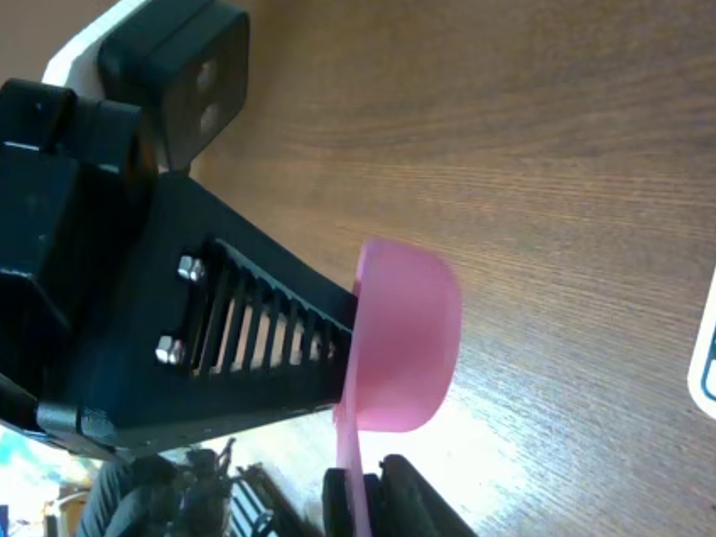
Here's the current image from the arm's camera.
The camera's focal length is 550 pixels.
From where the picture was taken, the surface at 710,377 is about 205 millimeters away.
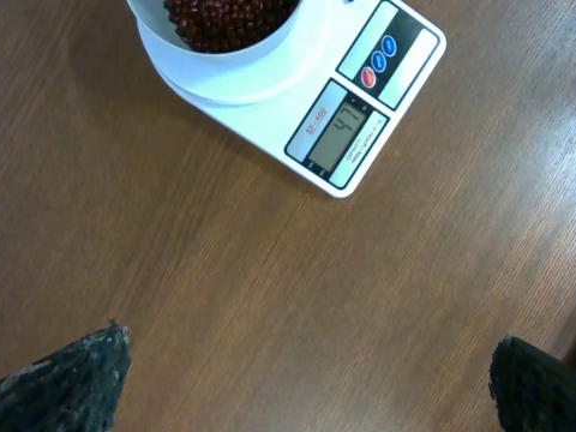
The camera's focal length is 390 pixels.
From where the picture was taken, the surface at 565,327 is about 295 millimeters away.
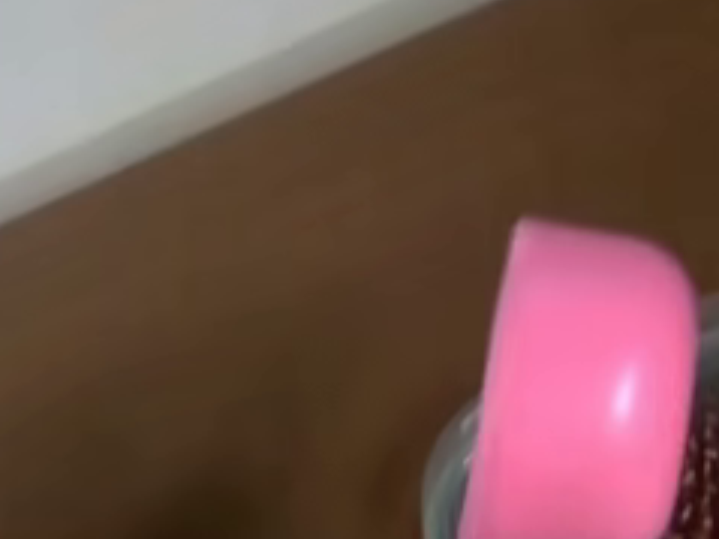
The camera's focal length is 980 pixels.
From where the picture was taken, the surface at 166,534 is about 442 millimeters away.
